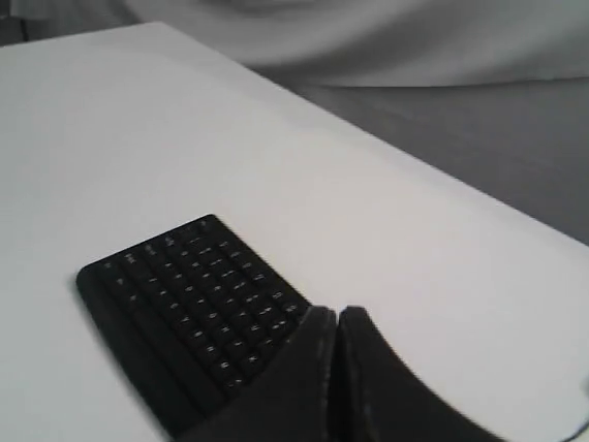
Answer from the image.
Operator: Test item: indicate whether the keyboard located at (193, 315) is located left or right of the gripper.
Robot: Left
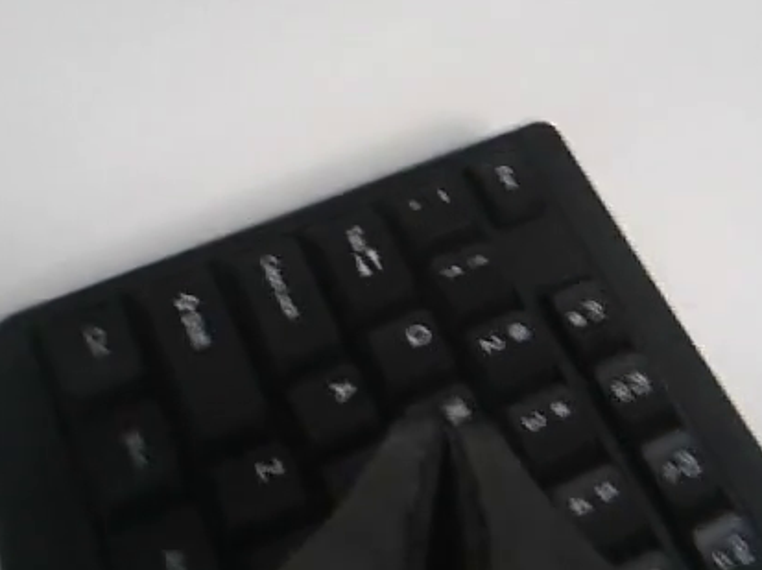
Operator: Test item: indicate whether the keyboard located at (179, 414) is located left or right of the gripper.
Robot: Left
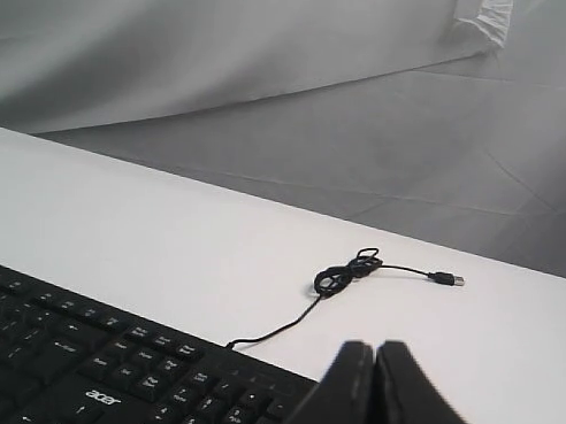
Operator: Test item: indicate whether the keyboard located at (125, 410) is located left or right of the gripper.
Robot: Left
